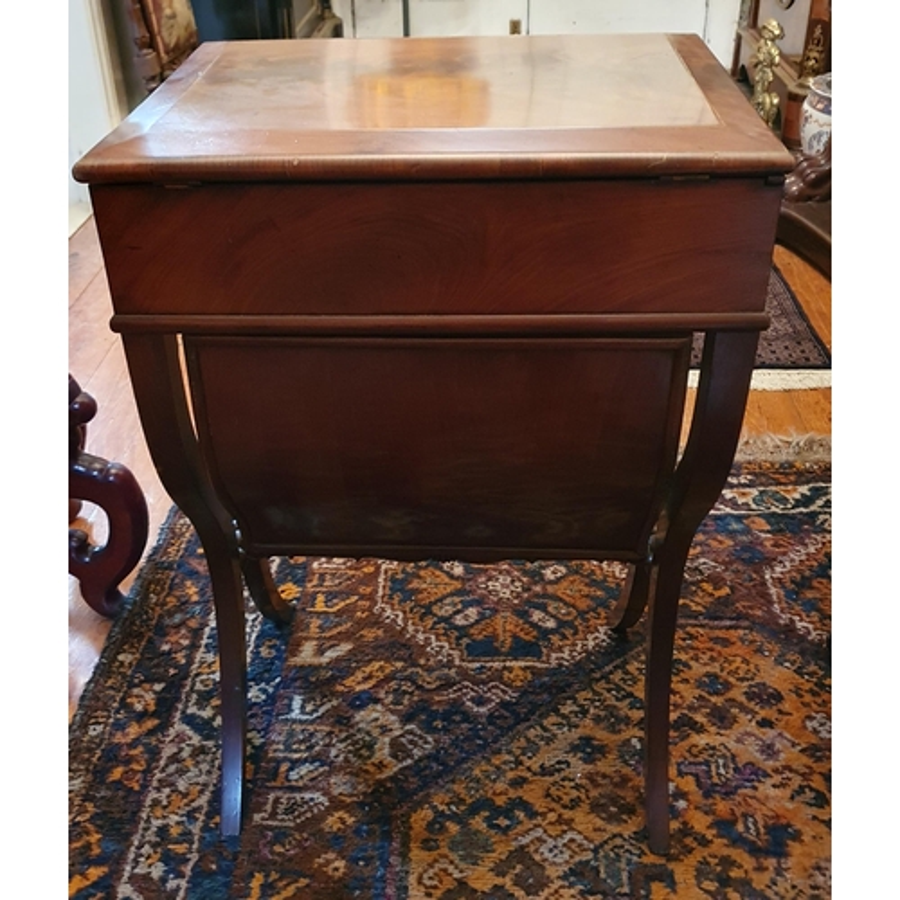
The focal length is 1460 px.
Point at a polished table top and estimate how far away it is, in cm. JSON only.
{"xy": [443, 110], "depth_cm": 120.1}
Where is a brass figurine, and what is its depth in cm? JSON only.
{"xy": [765, 71], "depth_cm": 284.0}
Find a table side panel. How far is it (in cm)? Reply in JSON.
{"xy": [438, 249], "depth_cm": 114.1}
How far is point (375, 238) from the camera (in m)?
1.140
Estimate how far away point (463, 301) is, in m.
1.161
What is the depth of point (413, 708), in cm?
152.7
